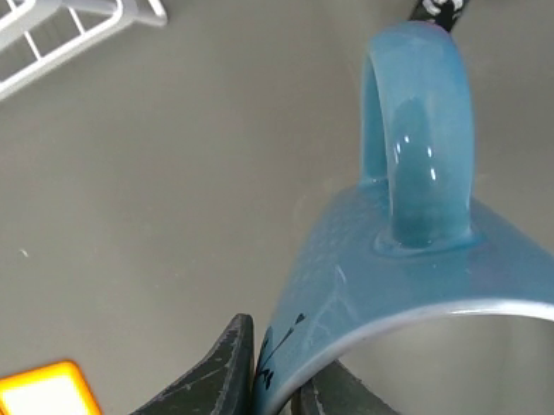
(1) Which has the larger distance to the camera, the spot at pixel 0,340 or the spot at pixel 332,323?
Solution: the spot at pixel 0,340
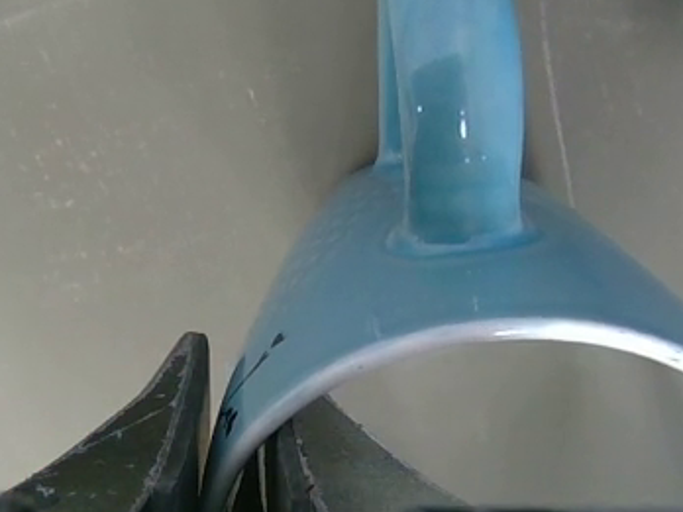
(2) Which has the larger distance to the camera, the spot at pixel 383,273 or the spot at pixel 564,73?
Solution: the spot at pixel 564,73
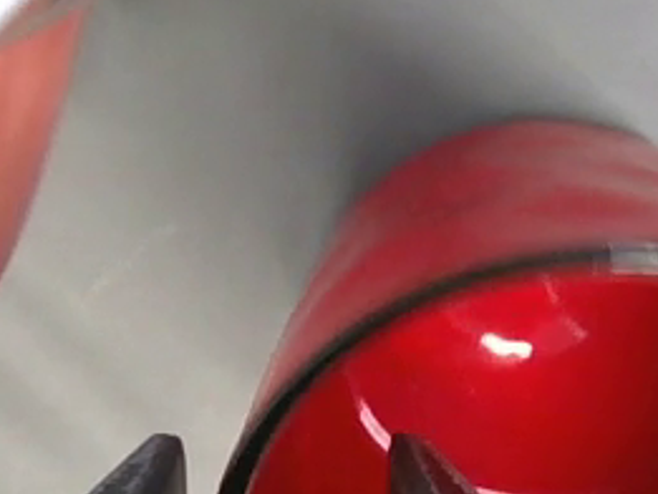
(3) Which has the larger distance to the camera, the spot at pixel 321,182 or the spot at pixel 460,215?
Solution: the spot at pixel 321,182
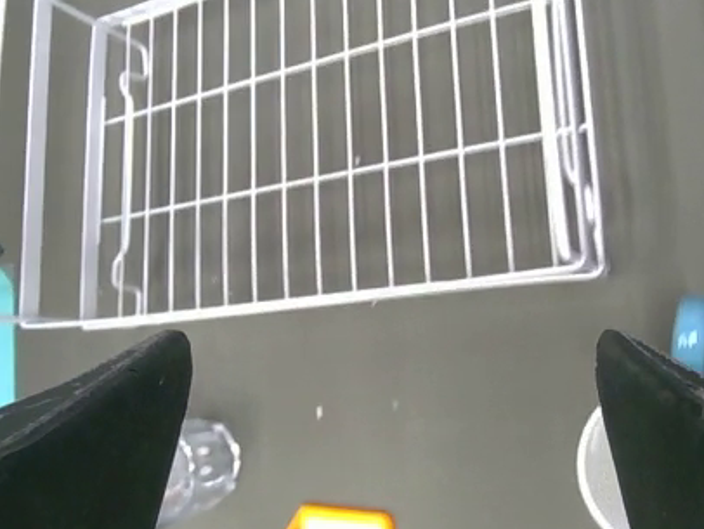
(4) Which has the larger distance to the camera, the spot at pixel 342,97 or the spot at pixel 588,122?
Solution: the spot at pixel 342,97
